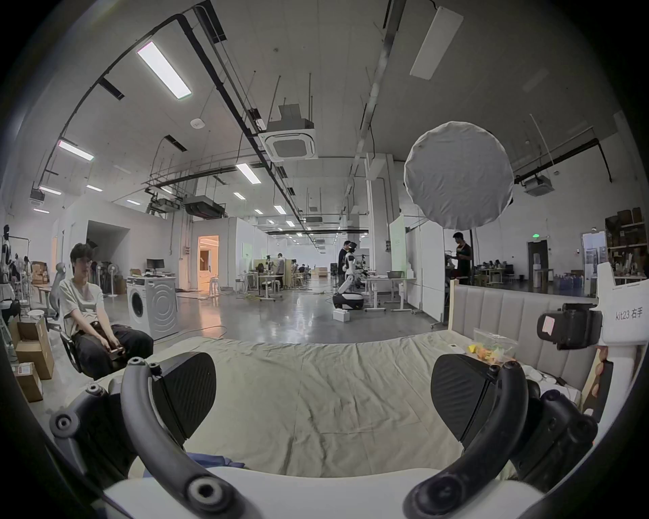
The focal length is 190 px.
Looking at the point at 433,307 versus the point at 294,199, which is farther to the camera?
the point at 294,199

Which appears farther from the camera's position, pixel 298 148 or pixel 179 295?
pixel 179 295

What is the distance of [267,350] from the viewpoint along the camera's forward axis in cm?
107.6

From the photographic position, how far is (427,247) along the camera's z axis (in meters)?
3.248

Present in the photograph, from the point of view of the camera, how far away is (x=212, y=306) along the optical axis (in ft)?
14.315

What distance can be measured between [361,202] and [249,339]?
21.912ft

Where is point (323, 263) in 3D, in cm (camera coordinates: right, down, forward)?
(-5.0, 11.9, 751.1)

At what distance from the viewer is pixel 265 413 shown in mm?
510

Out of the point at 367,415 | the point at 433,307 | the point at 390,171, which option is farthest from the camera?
the point at 390,171

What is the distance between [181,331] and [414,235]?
481.2cm

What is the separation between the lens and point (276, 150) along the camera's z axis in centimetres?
331.1

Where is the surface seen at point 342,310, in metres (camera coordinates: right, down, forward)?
(0.335, 0.939, 3.501)

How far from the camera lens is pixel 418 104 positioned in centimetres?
357.6

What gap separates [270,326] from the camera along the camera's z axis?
3.138 m

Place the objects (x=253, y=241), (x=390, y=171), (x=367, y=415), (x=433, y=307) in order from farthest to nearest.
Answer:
(x=253, y=241), (x=390, y=171), (x=433, y=307), (x=367, y=415)

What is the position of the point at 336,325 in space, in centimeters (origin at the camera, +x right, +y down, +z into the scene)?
(18.9, 110.5, 312.3)

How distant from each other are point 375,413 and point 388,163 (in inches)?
286.06

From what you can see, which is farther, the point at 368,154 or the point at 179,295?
the point at 368,154

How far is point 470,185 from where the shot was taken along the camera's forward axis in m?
1.030

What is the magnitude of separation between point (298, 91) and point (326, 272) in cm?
592.8

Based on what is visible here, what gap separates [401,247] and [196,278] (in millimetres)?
7095

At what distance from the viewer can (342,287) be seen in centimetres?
438.0

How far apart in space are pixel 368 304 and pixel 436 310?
6.386 feet
